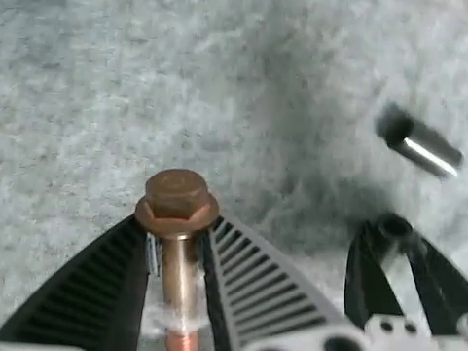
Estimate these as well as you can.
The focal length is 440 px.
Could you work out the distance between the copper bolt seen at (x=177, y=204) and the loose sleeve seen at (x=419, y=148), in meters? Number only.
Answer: 0.157
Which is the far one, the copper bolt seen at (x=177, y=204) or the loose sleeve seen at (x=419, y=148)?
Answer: loose sleeve
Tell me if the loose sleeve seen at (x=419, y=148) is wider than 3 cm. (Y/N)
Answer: N
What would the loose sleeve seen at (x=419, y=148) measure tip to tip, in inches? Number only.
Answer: 1.8
